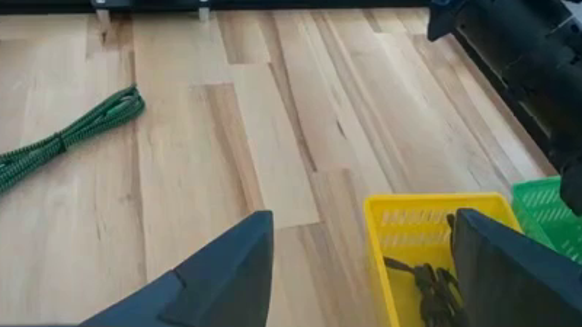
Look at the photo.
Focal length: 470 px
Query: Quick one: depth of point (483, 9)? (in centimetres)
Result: Somewhere near 26.9 centimetres.
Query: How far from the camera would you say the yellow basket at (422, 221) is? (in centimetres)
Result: Depth: 34.9 centimetres.
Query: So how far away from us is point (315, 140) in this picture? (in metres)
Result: Looks like 0.440 metres.
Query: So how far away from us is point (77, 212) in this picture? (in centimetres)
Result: The depth is 36.3 centimetres.
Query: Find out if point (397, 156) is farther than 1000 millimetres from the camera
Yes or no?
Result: no
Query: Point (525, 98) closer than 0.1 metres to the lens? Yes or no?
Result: no
